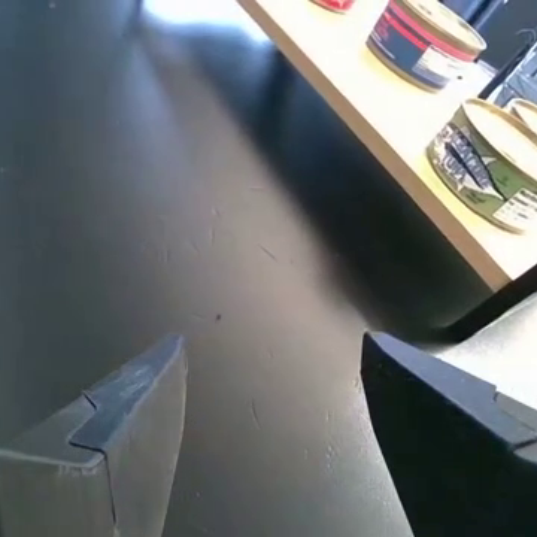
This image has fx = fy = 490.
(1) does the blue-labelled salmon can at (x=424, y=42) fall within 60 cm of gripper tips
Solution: Yes.
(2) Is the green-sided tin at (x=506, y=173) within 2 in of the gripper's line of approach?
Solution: No.
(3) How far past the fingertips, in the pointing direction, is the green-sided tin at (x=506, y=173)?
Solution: 16.3 cm from the fingertips.
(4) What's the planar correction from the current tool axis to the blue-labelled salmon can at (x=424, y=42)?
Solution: It's 12.8 cm right and 8.8 cm up in the gripper's frame.
